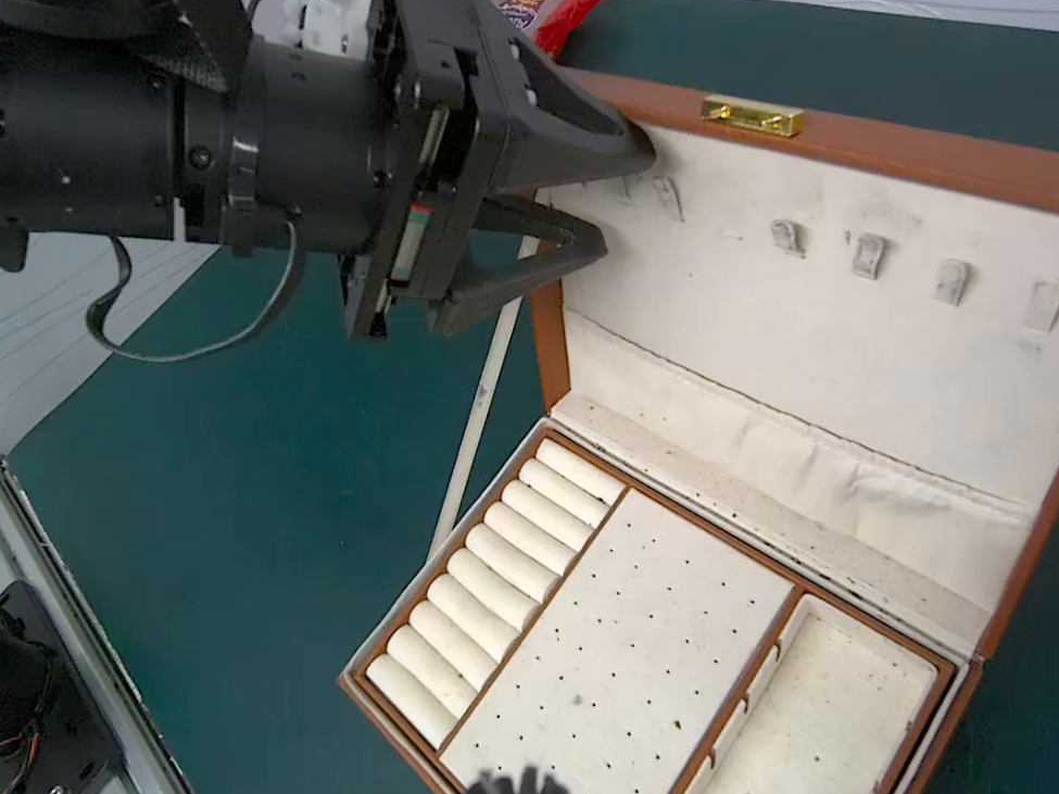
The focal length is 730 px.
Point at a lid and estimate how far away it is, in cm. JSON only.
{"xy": [851, 330], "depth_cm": 26.9}
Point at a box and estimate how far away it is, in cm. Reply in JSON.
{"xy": [706, 615], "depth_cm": 32.5}
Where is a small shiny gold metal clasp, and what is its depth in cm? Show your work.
Pixel: (734, 113)
Endpoints: (701, 107), (801, 125)
Apparent span = √((801 − 701)² + (125 − 107)²) = 102 px
Physical span ≈ 3.2 cm
Depth = focal length × physical span / apparent span = 730 × 3.2 / 102 = 22.9 cm
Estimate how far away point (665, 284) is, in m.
0.323
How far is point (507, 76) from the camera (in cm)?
21.7
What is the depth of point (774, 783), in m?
0.295
